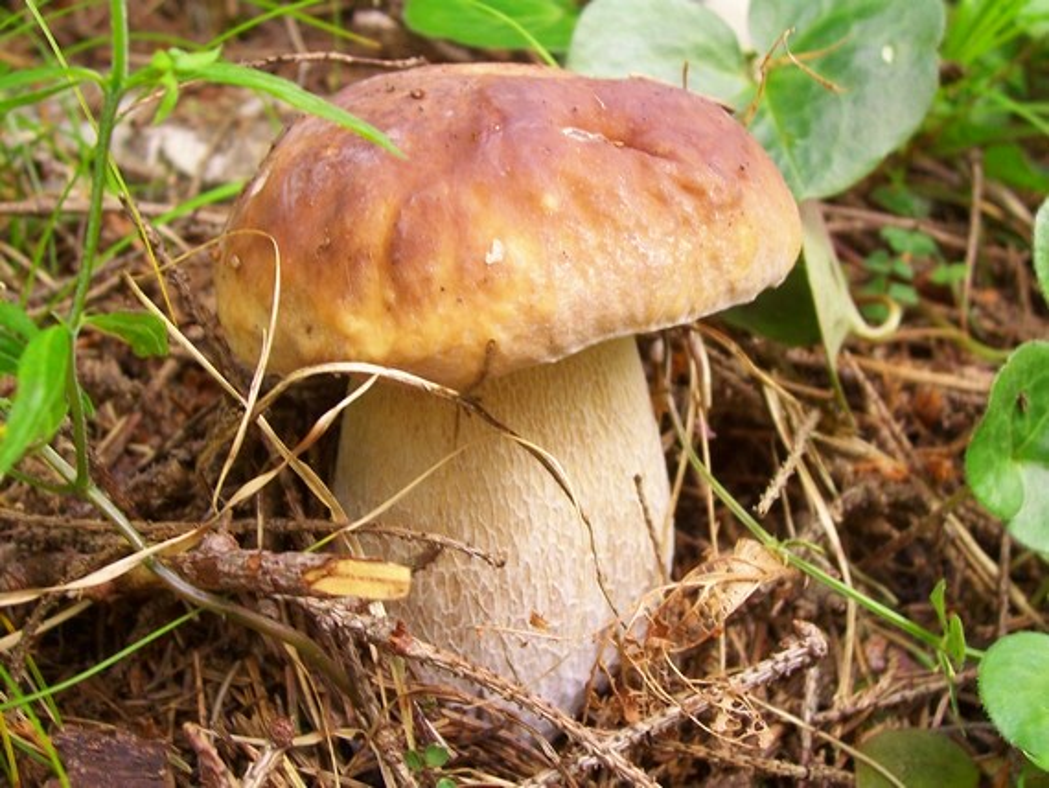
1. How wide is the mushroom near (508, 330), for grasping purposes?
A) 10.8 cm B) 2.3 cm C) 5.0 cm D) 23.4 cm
A
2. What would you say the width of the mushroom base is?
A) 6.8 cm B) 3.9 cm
A
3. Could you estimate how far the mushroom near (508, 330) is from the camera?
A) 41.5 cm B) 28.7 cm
B
